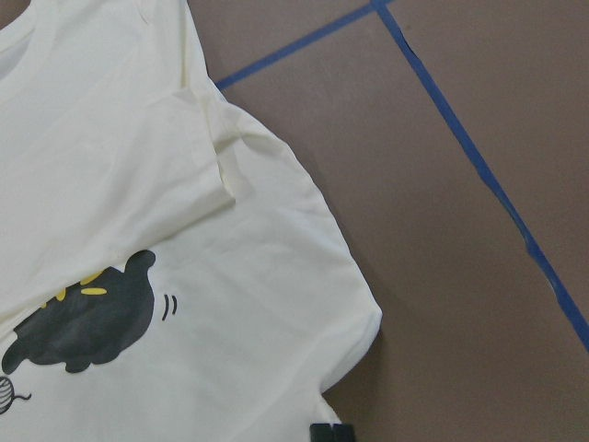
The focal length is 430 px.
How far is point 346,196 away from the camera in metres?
0.363

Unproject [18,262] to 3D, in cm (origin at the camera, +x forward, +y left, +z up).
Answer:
(39.2, 25.6, -4.0)

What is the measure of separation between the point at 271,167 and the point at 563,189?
0.780 feet

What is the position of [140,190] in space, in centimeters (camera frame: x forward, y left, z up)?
(39.1, 14.3, 2.7)

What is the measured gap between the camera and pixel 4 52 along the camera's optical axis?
459 mm

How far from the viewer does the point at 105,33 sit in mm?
441

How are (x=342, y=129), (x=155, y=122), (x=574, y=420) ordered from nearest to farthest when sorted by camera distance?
(x=574, y=420) < (x=342, y=129) < (x=155, y=122)

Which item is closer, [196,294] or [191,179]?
[196,294]

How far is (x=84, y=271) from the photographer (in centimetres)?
38.0

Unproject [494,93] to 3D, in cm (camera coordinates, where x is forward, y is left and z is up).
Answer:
(36.3, -17.0, 10.8)

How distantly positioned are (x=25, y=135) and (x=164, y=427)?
31.3cm

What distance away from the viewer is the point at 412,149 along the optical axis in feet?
1.191

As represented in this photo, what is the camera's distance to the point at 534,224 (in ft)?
1.095

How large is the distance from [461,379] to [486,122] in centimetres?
20.9

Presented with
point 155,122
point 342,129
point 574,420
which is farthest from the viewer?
point 155,122

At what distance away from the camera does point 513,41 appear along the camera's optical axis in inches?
14.61

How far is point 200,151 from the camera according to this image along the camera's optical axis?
391 millimetres

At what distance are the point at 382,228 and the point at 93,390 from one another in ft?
0.901

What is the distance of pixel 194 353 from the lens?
0.346m

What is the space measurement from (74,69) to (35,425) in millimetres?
337

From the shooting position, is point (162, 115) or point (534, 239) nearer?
point (534, 239)

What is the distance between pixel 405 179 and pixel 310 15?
188 millimetres
